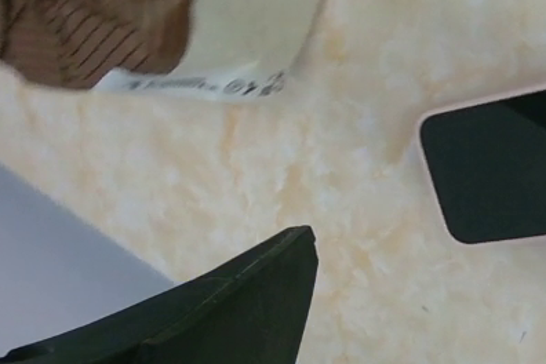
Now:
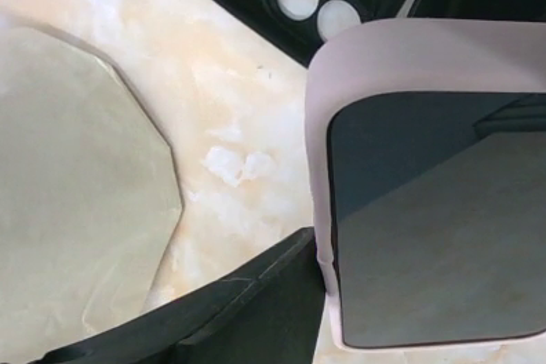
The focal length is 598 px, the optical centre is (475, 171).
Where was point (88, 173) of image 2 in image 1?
out of view
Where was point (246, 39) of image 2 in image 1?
out of view
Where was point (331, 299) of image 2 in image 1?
moved
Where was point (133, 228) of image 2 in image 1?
out of view
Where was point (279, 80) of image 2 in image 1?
out of view
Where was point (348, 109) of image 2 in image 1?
moved
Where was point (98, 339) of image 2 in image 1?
on the gripper
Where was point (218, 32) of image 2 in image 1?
out of view
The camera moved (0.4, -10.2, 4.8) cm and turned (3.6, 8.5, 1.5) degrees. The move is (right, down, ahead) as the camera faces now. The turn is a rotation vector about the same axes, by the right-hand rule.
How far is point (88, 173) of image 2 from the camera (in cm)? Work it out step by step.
Same point in image 1: out of view, so can't triangulate
Depth by eye ≈ 19.8 cm
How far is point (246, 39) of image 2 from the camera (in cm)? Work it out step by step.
Same point in image 1: out of view, so can't triangulate
Depth by eye ≈ 21.4 cm
